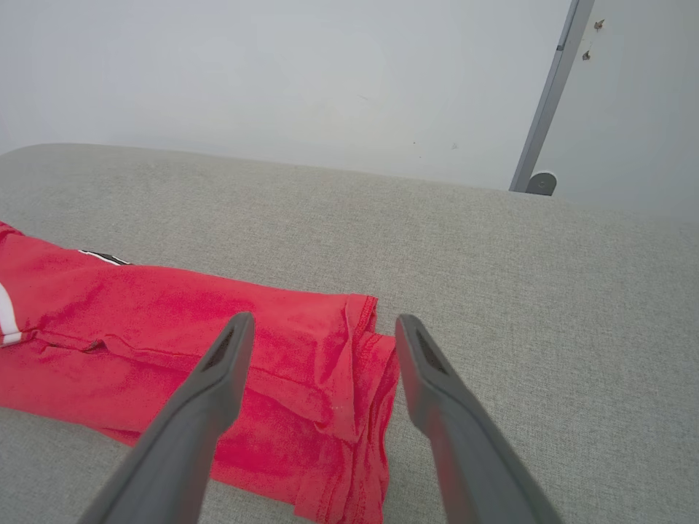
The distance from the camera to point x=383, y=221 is 0.362 meters.
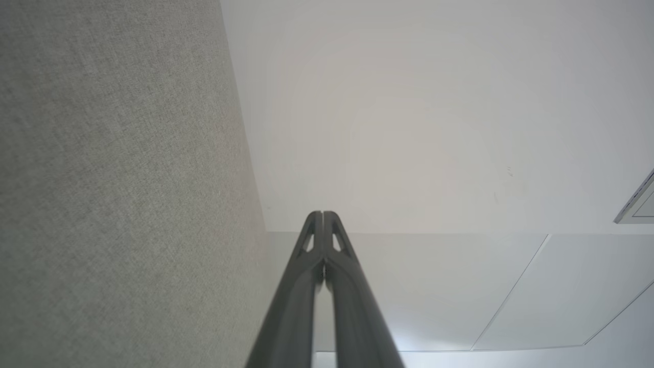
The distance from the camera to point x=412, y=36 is 0.462 meters.
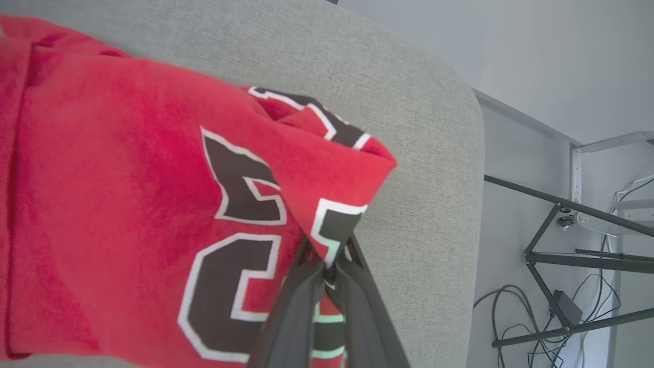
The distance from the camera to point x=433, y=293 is 0.235 meters.
